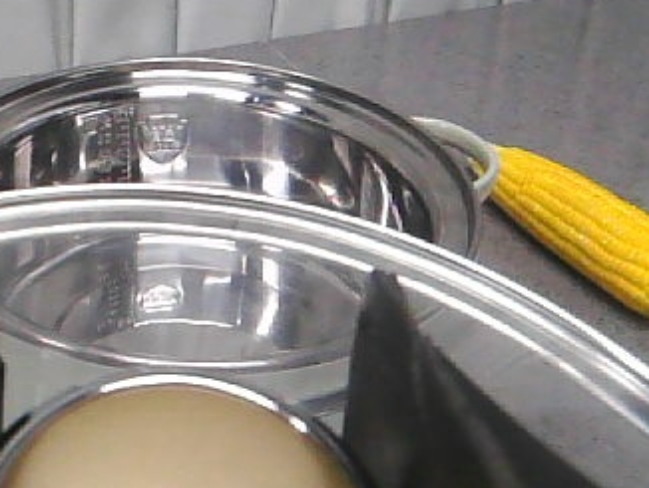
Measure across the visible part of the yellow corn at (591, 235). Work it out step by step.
Actual span ≈ 4.8 cm
Opposite edges: (573, 266), (616, 196)
Span in pixels = sqrt((616 - 573)^2 + (266 - 196)^2) = 82 px
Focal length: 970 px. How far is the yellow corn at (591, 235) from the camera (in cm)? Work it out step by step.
Distance = focal length * actual span / span in pixels = 970 * 4.8 / 82 = 56.8 cm
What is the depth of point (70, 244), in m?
0.21
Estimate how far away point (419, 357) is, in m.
0.11
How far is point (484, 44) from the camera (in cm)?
89.7
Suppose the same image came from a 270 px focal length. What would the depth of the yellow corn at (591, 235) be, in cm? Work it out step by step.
Distance = focal length * actual span / span in pixels = 270 * 4.8 / 82 = 15.8 cm
